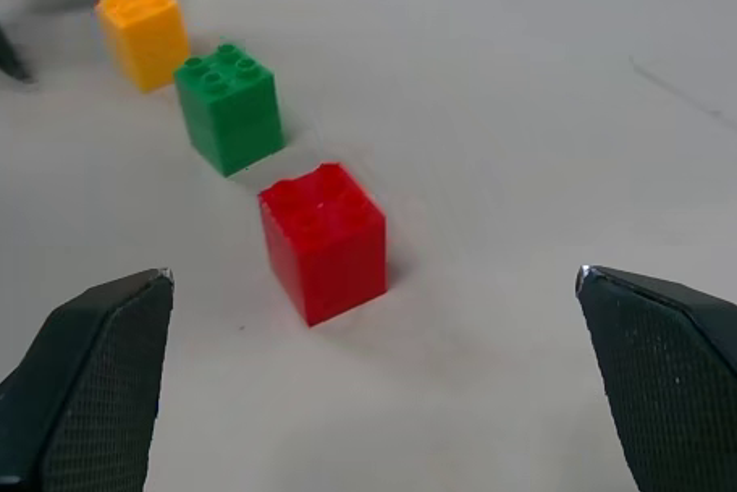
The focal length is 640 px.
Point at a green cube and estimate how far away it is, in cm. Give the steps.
Location: (228, 91)
Opposite edges: (209, 55), (254, 161)
Apparent span = sqrt((254 - 209)^2 + (161 - 55)^2) = 115 px
Physical span: about 4.5 cm
Distance = focal length * physical span / apparent span = 640 * 4.5 / 115 = 25.0 cm
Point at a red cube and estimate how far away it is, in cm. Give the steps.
Location: (320, 220)
Opposite edges: (300, 179), (356, 305)
Apparent span = sqrt((356 - 300)^2 + (305 - 179)^2) = 138 px
Physical span: about 4.3 cm
Distance = focal length * physical span / apparent span = 640 * 4.3 / 138 = 19.9 cm
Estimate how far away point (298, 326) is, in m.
0.204
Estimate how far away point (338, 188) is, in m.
0.193
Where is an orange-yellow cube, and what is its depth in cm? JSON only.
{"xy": [141, 18], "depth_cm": 28.5}
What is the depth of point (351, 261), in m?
0.189
